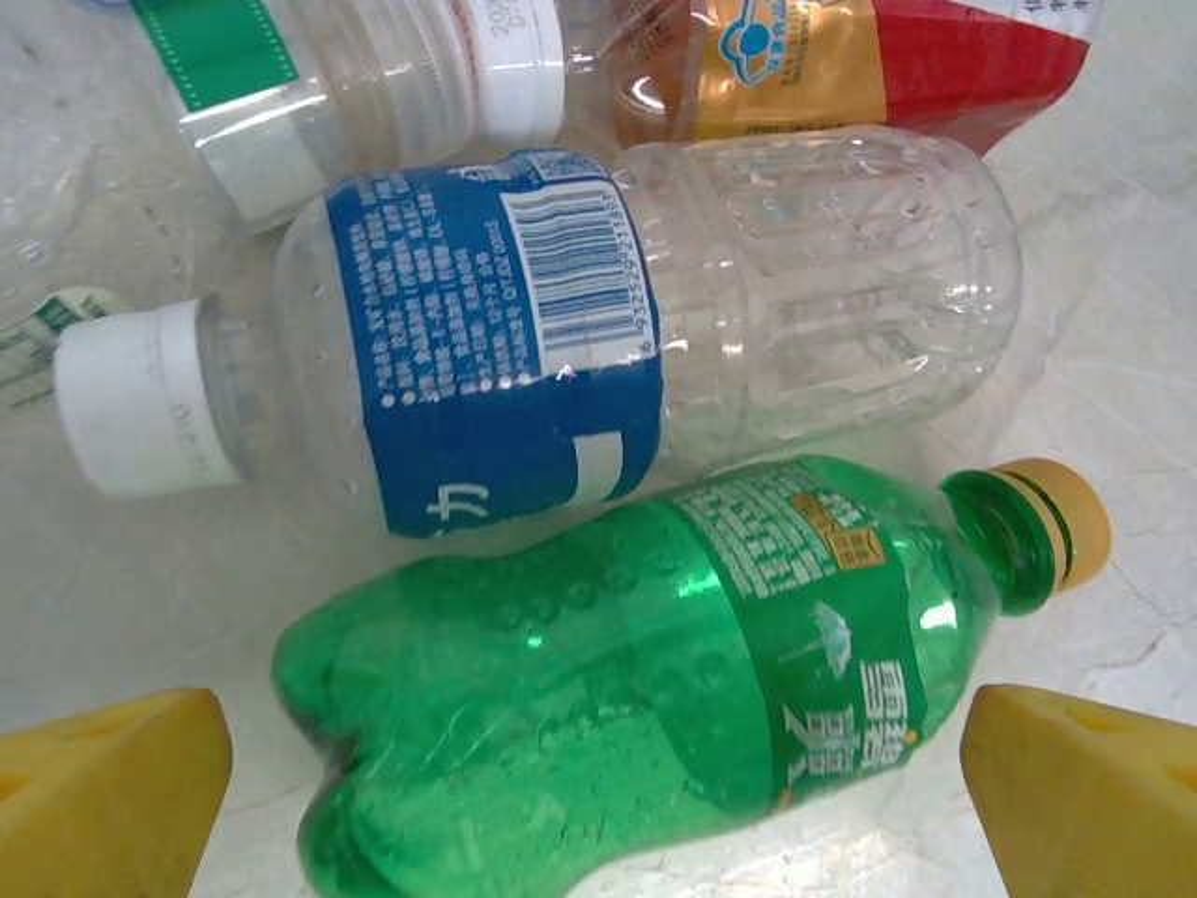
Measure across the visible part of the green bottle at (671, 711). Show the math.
True size ~ 5.4 cm
Opposite edges: (614, 510), (707, 834)
Size in the image = sqrt((707 - 614)**2 + (834 - 510)**2) = 337 px
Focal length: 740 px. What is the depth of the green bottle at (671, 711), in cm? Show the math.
Depth = focal length * true size / size in the image = 740 * 5.4 / 337 = 11.9 cm
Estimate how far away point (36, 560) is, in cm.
14.2
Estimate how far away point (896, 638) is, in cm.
11.7
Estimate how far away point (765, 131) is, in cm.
14.6
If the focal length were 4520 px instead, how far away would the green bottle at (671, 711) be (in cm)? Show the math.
Depth = focal length * true size / size in the image = 4520 * 5.4 / 337 = 72.4 cm
